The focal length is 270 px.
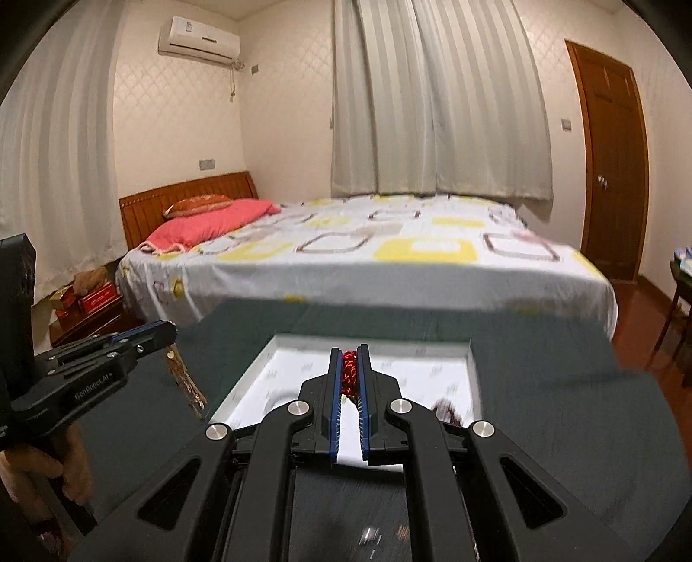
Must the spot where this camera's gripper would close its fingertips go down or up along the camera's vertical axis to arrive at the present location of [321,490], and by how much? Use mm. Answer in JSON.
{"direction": "down", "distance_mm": 172}

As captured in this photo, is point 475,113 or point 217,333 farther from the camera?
point 475,113

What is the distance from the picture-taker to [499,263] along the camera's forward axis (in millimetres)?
520

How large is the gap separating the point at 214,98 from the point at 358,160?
1.41 meters

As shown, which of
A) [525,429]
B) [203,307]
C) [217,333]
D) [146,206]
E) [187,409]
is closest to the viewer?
[525,429]

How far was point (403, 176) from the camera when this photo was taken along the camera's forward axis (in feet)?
5.69

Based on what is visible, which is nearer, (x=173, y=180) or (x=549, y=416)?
(x=549, y=416)

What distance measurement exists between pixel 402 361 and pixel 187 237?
3.958 ft

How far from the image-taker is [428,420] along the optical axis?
0.226 feet

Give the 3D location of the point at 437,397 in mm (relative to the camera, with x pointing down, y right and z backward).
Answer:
(141, 115, -315)

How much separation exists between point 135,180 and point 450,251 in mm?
1822

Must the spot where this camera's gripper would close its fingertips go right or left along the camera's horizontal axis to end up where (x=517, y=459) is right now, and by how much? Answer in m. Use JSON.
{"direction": "right", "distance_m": 0.042}

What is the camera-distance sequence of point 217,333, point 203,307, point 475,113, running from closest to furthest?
point 217,333 < point 203,307 < point 475,113

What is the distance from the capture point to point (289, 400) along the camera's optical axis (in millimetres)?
340

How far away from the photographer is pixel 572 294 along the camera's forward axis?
445 mm

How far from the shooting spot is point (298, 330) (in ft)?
1.77

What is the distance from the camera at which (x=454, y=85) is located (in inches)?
51.55

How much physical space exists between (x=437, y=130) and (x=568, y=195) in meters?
1.11

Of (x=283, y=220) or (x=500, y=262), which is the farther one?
(x=283, y=220)

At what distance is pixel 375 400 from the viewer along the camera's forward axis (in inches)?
3.26

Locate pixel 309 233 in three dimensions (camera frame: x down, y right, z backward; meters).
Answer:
(-0.221, -0.156, -1.014)

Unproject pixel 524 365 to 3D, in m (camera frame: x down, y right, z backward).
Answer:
(0.118, 0.275, -0.339)

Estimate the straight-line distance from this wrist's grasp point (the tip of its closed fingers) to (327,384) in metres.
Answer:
0.04

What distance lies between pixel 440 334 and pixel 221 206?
1502 millimetres

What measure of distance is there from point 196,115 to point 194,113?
2.4 cm

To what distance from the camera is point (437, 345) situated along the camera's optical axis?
1.238 feet

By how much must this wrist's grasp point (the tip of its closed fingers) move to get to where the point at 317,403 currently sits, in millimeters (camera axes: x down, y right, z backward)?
(1, -12, 47)
